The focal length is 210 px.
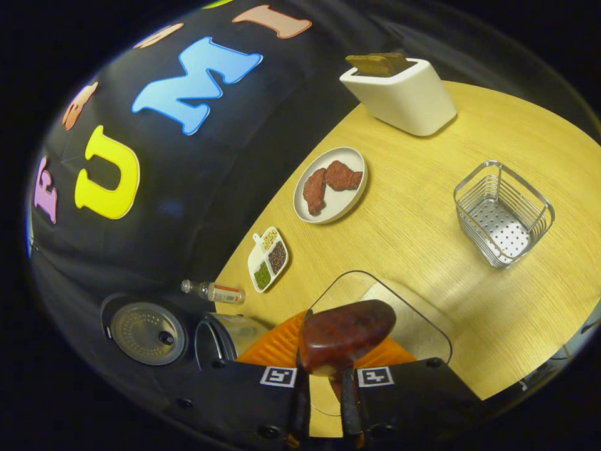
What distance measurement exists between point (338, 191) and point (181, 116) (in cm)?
53.8

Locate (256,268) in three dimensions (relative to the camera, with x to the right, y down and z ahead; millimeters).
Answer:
(-126, 137, 553)

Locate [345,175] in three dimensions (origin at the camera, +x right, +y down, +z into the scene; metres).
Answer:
(0.093, -0.121, 0.409)

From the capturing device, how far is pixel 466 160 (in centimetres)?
22.6

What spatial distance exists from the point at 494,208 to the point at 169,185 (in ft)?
2.580

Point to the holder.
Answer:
[503, 213]

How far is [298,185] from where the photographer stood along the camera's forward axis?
0.510 m

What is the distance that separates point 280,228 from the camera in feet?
1.825

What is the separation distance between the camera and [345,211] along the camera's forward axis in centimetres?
37.5

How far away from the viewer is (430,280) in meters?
0.225

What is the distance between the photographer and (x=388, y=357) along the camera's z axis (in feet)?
0.238

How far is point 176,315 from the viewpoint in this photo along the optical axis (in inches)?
15.00

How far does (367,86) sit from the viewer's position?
0.241 metres

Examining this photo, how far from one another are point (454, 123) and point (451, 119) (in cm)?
1.6

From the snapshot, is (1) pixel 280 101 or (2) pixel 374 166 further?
(1) pixel 280 101

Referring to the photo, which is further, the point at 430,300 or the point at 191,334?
the point at 191,334

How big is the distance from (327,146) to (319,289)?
0.437 meters
